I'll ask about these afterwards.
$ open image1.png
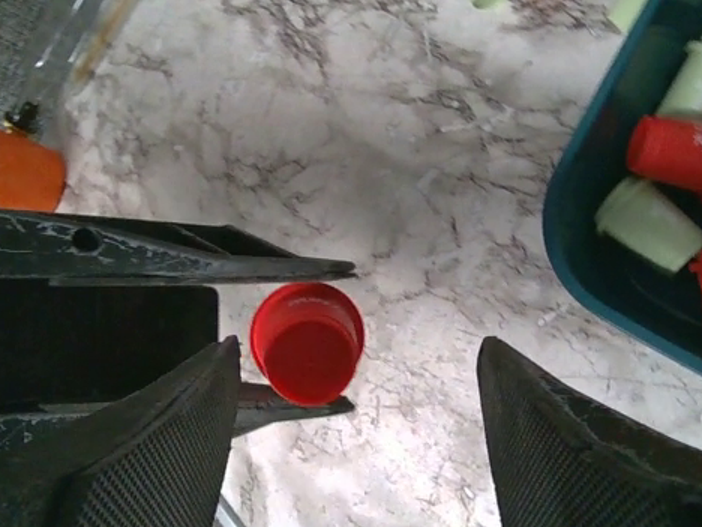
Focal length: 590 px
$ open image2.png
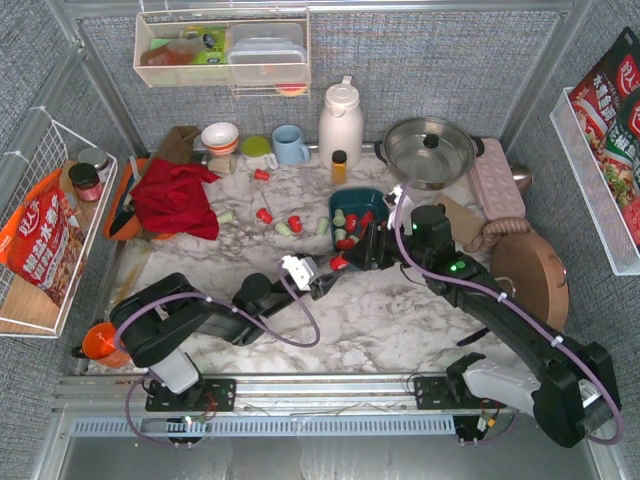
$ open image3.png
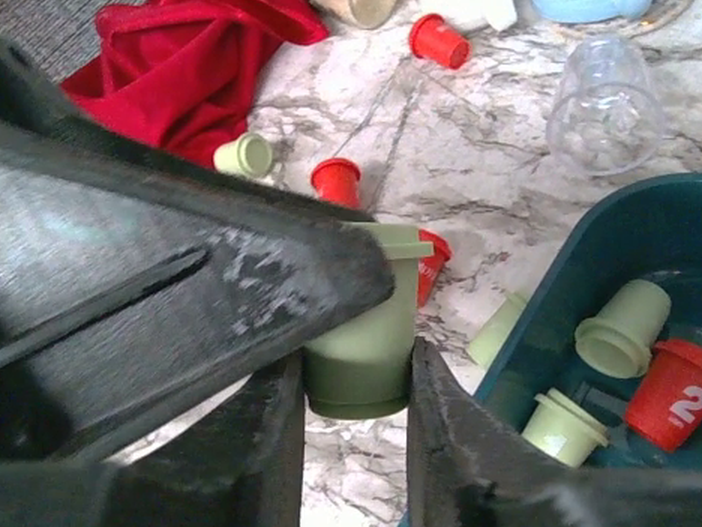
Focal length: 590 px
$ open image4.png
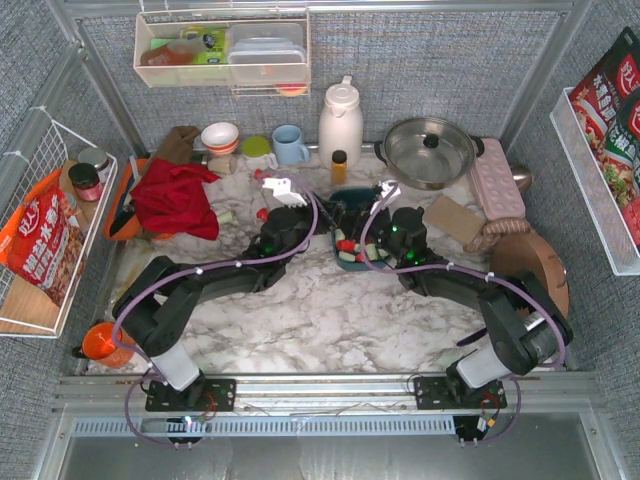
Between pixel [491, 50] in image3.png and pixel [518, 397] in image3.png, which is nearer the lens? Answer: Pixel [518, 397] in image3.png
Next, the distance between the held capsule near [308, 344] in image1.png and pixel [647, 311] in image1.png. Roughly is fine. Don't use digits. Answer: Seven inches
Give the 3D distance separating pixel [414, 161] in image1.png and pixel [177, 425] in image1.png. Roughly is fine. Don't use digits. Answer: Twelve inches
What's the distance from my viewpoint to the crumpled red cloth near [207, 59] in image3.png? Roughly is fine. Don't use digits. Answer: Twenty inches
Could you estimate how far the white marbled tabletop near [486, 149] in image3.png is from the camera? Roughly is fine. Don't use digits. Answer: Sixteen inches
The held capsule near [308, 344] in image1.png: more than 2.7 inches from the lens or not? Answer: Yes
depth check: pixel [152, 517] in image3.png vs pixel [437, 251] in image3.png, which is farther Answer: Pixel [437, 251] in image3.png
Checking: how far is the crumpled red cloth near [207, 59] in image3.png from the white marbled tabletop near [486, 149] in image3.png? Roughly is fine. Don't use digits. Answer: Ten inches
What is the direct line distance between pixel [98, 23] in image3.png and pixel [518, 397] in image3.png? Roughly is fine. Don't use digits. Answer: Twenty-one inches
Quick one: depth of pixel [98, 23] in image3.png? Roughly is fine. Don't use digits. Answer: Twenty-three inches
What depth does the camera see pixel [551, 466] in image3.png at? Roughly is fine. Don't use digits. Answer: Three inches
